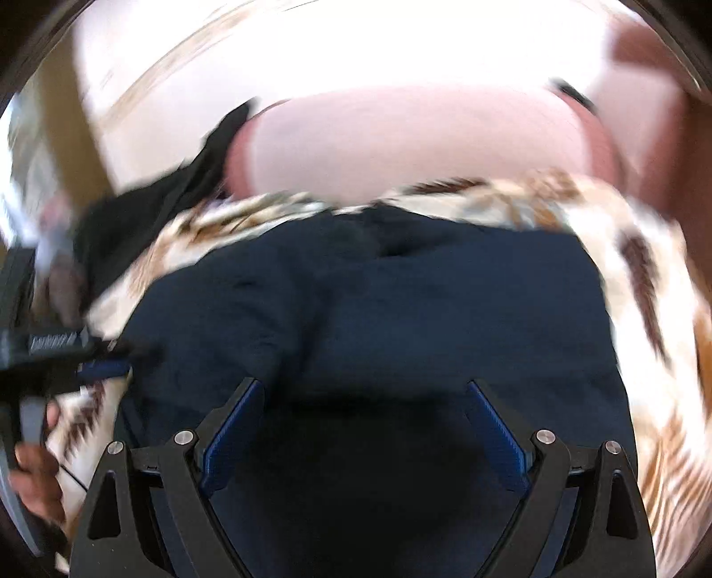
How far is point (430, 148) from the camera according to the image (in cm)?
36.7

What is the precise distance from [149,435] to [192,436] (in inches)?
6.11

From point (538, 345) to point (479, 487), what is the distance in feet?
0.359

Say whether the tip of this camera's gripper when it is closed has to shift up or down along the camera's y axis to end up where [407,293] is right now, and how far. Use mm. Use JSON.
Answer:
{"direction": "up", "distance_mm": 44}

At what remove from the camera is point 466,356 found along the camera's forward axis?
0.175m

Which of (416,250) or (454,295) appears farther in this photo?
(416,250)

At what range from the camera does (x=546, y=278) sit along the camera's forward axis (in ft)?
0.655

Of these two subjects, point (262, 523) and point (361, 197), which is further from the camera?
point (361, 197)

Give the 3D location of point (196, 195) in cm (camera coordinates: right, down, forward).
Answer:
(-34.4, -22.7, 48.2)

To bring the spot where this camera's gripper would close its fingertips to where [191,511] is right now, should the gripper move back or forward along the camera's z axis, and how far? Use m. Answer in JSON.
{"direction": "back", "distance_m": 0.090}

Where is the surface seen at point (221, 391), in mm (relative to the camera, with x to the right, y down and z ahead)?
(-97, 63, 171)

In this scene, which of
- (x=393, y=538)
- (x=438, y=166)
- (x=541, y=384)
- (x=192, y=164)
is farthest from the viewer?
(x=192, y=164)

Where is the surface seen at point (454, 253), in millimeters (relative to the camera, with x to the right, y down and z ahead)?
(88, -45, 241)

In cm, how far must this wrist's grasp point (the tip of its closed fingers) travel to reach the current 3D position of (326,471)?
6.5

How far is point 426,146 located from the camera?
1.205 feet

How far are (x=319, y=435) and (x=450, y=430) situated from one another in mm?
79

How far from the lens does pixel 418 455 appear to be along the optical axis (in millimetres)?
138

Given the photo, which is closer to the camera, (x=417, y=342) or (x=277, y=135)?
(x=417, y=342)

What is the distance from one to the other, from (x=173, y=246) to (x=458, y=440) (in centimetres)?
52.9

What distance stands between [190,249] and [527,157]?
1.915 feet

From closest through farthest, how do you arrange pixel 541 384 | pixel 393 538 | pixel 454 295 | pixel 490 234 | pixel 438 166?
1. pixel 393 538
2. pixel 541 384
3. pixel 454 295
4. pixel 490 234
5. pixel 438 166

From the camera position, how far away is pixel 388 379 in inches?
6.76

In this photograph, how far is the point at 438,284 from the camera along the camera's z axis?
21.8cm

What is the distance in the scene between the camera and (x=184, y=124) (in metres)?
0.624

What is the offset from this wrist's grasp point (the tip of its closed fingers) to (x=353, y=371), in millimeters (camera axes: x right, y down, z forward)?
(-5, 8, 48)

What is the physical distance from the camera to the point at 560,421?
133mm

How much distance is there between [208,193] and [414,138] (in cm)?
42.9
